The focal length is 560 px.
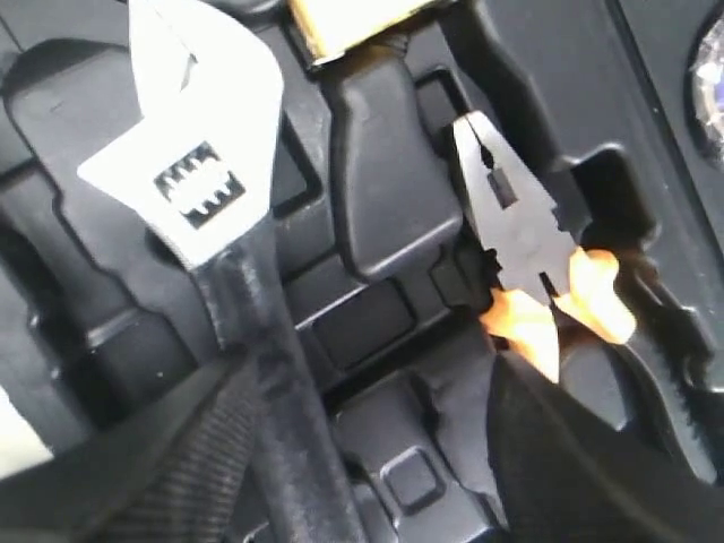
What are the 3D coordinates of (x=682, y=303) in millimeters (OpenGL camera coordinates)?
(97, -16, -169)

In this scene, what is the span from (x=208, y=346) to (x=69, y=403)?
0.035 metres

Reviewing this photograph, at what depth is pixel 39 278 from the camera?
0.448 ft

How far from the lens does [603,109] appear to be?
0.513 feet

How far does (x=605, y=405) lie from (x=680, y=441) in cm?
2.9

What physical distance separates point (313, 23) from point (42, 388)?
0.365ft

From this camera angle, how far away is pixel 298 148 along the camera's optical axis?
0.497 feet

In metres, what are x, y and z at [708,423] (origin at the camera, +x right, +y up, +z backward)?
(0.114, -0.057, -0.184)

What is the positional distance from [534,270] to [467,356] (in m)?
0.033

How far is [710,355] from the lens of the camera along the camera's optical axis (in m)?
0.174

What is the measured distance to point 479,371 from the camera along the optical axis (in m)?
0.161

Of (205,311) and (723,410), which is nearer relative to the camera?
(205,311)

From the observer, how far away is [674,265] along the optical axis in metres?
0.167

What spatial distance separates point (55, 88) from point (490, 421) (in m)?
0.122

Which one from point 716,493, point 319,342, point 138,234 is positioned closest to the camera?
point 716,493

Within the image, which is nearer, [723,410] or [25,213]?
[25,213]

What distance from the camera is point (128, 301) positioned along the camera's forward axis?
14.6 cm

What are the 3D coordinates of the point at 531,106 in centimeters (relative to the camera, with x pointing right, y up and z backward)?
(4.7, 4.0, -15.7)

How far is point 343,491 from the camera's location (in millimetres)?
154

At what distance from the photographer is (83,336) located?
0.142 metres

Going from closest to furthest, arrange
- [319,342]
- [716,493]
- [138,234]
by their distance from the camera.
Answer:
1. [716,493]
2. [138,234]
3. [319,342]
